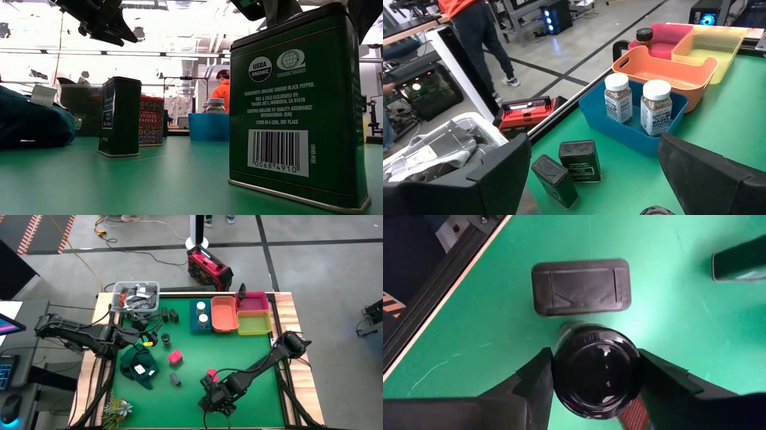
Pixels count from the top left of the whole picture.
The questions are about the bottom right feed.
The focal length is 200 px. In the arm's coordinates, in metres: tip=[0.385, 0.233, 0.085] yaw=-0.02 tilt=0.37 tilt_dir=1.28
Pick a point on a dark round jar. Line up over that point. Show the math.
Dark round jar: at (596, 368)
Spot straight below the gripper: (596, 356)
Gap right in the picture: about -0.004 m
Gap up in the picture: about -0.003 m
Picture right, in the arm's axes = (cos(yaw), sin(yaw)) = (cos(-0.02), sin(-0.02)) = (1.000, -0.020)
Picture up, in the arm's axes = (-sin(yaw), cos(yaw)) = (0.020, 1.000)
Move = gap right * picture right + gap up * picture up = -0.004 * (1.000, -0.020) + (-0.003) * (0.020, 1.000) = (-0.004, -0.003) m
New position = tip + move = (0.385, 0.233) + (-0.004, -0.003) = (0.381, 0.230) m
Distance to move = sqrt((-0.004)^2 + (-0.003)^2) = 0.005 m
Lined up to begin with (within 0.02 m)? 0.005 < 0.02, so yes
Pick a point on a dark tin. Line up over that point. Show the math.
Dark tin: at (580, 287)
Spot straight below the gripper: (596, 356)
Gap right in the picture: about -0.010 m
Gap up in the picture: about 0.038 m
Picture right, in the arm's axes = (cos(yaw), sin(yaw)) = (cos(-0.02), sin(-0.02)) = (1.000, -0.020)
Picture up, in the arm's axes = (-sin(yaw), cos(yaw)) = (0.020, 1.000)
Move = gap right * picture right + gap up * picture up = -0.010 * (1.000, -0.020) + 0.038 * (0.020, 1.000) = (-0.009, 0.038) m
New position = tip + move = (0.385, 0.233) + (-0.009, 0.038) = (0.376, 0.271) m
Distance to move = sqrt((-0.009)^2 + 0.038^2) = 0.039 m
Lined up to begin with (within 0.02 m)? 0.039 >= 0.02, so no
